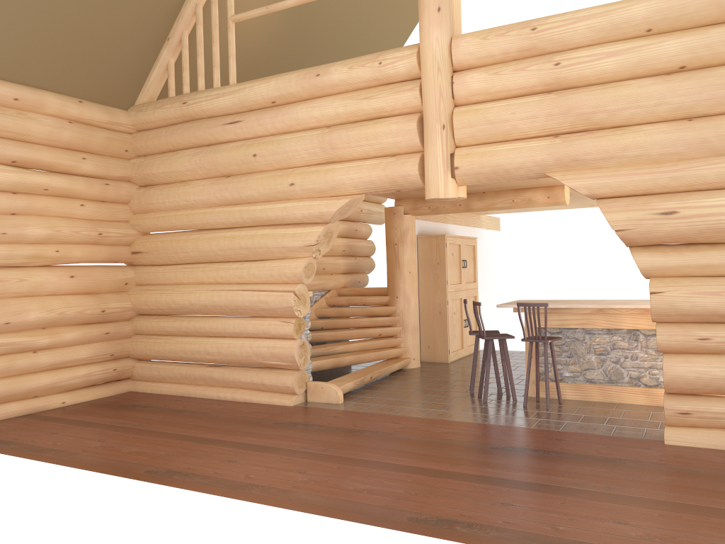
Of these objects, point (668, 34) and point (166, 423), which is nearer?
point (668, 34)

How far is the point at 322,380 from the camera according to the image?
33.8 ft

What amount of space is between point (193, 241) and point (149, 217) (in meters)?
1.00

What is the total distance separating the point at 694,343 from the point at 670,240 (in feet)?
3.38

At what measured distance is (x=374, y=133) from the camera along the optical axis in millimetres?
7727

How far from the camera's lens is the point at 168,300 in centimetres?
935

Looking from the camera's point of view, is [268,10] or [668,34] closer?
[668,34]

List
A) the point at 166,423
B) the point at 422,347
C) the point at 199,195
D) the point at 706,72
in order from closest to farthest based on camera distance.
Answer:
the point at 706,72 < the point at 166,423 < the point at 199,195 < the point at 422,347

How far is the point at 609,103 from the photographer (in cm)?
643

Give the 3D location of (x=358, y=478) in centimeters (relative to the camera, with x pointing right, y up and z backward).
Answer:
(-3, -177, -540)

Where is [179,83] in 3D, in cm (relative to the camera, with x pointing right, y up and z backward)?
(-300, 308, -1029)

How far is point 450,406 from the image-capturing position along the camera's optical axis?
26.5 feet

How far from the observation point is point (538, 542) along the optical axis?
405cm

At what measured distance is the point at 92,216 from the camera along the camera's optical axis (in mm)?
9299

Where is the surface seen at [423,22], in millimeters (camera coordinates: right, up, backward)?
(705, 2907, -7314)

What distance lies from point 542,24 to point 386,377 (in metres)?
5.87

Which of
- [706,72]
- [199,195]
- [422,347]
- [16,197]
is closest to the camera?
[706,72]

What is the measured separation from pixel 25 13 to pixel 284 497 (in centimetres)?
677

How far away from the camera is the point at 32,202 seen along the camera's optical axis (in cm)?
843

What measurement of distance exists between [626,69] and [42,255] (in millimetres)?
7632

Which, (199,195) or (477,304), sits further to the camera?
(199,195)

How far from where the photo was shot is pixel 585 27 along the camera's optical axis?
6.57 metres

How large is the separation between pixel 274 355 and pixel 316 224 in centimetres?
186
